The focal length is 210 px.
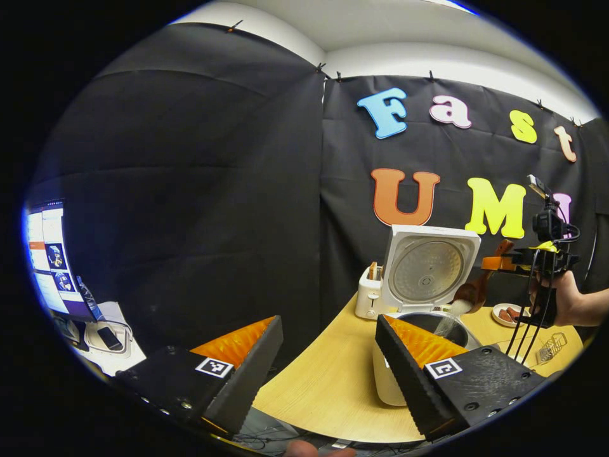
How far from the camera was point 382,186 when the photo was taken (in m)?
0.860

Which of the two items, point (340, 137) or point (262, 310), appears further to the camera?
point (340, 137)

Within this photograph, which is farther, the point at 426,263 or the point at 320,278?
the point at 320,278

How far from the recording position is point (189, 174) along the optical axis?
0.542m

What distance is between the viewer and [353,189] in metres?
0.909

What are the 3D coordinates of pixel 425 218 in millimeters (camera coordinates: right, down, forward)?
(533, -52, 783)

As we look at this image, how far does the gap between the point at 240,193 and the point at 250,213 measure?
9.3cm

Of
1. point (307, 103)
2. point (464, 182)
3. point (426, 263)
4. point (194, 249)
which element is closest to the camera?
point (426, 263)

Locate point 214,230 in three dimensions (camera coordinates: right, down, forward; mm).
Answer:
(-303, 7, 628)

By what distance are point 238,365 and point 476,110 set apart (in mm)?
1252

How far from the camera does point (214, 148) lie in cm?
57.7

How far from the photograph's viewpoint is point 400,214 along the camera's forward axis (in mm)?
833

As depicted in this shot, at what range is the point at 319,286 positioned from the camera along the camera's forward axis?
1014 millimetres

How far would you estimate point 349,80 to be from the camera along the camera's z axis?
33.46 inches

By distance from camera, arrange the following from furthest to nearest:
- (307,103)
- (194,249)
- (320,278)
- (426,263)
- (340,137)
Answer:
(320,278), (340,137), (307,103), (194,249), (426,263)

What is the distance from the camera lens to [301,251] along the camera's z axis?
0.893 m

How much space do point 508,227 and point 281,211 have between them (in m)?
1.037

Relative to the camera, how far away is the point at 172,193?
0.513 m

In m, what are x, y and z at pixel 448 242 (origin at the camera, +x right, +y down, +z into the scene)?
(0.305, 0.035, 0.354)

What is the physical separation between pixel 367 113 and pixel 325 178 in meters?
0.456

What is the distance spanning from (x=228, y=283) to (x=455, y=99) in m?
1.408

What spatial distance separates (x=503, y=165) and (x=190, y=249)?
1.341m

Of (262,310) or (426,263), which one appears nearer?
(426,263)
